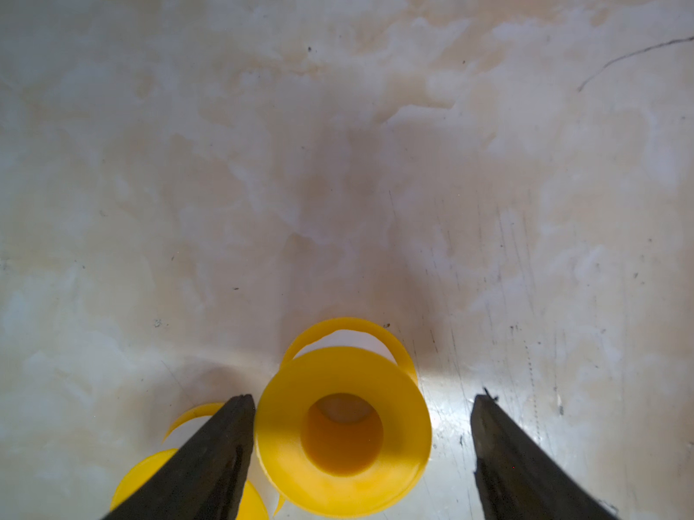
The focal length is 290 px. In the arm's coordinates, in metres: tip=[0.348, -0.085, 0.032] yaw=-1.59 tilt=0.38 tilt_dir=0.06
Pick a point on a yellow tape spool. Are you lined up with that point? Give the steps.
Yellow tape spool: at (345, 468)
Spot straight below the gripper: (357, 380)
Error right in the image ~ -0.004 m
Error up in the image ~ -0.017 m
Image right, in the arm's axes = (cos(yaw), sin(yaw)) = (cos(-1.59), sin(-1.59)) = (-0.019, -1.000)
Image up, in the arm's axes = (-sin(yaw), cos(yaw)) = (1.000, -0.019)
Move = error right * image right + error up * image up = -0.004 * (-0.019, -1.000) + (-0.017) * (1.000, -0.019) = (-0.017, 0.004) m
Goal = tip + move = (0.348, -0.085) + (-0.017, 0.004) = (0.331, -0.081) m
Distance to move = sqrt((-0.017)**2 + 0.004**2) = 0.017 m
Lined up (within 0.02 m)? 0.017 < 0.02, so yes
